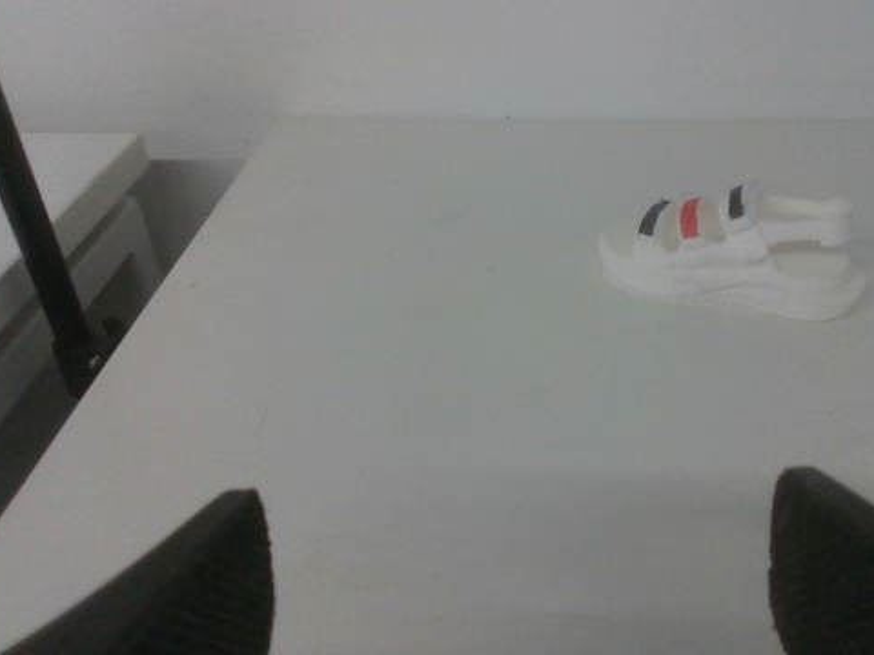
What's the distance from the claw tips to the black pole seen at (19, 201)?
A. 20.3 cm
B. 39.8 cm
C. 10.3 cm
B
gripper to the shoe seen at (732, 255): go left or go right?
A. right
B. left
A
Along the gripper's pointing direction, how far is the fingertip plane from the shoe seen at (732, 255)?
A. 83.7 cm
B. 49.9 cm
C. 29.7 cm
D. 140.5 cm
C
